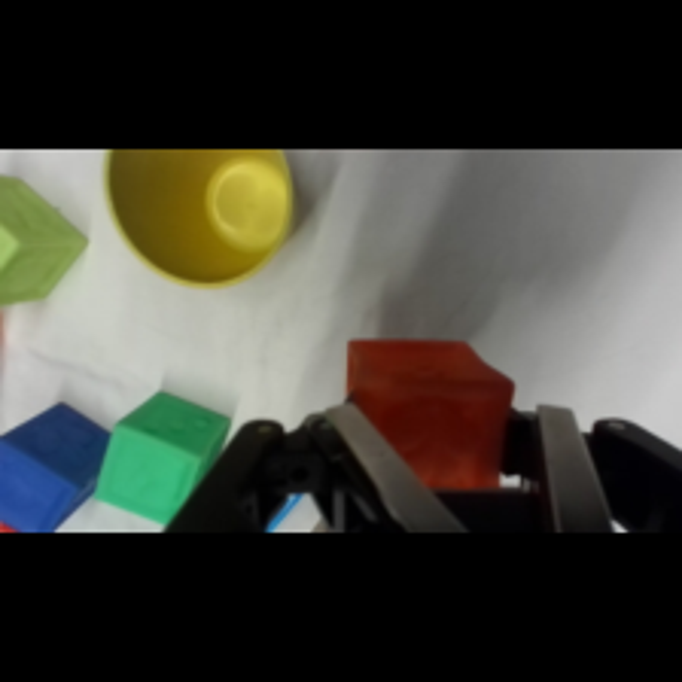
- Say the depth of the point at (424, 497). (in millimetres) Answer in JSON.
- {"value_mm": 75}
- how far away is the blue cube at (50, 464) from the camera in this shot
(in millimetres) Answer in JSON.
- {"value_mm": 229}
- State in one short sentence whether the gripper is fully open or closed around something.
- The gripper is closed around a red block.
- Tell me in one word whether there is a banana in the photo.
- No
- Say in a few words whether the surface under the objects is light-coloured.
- Yes, it's whitish.
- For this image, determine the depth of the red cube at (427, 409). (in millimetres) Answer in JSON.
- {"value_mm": 125}
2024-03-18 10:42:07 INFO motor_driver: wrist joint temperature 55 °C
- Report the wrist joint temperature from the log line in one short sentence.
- The wrist joint temperature is 55 °C.
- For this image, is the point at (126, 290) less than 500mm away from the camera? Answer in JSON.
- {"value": true}
